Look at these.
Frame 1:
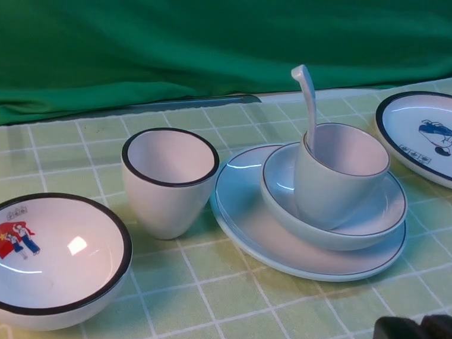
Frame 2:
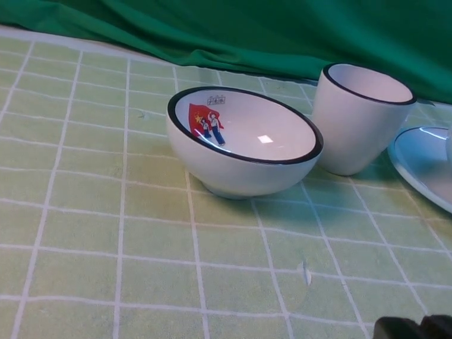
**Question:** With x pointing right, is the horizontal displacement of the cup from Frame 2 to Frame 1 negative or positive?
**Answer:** negative

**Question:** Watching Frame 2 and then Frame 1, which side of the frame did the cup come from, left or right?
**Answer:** right

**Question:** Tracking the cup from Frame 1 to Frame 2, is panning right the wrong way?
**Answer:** no

